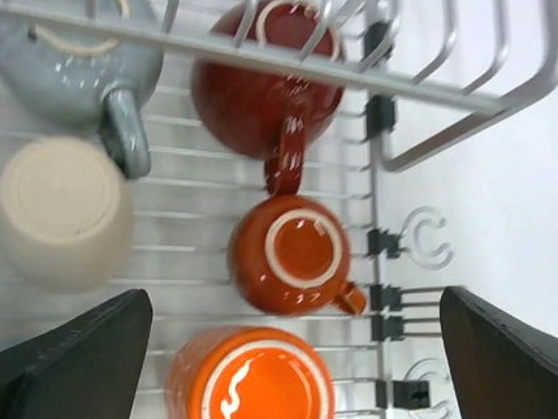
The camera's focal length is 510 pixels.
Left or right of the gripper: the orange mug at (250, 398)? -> left
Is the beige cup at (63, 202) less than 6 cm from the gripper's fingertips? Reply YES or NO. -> NO
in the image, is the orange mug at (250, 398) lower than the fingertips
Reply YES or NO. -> YES
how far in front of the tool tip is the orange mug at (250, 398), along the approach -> approximately 2.4 cm
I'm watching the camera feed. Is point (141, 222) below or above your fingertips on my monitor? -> above
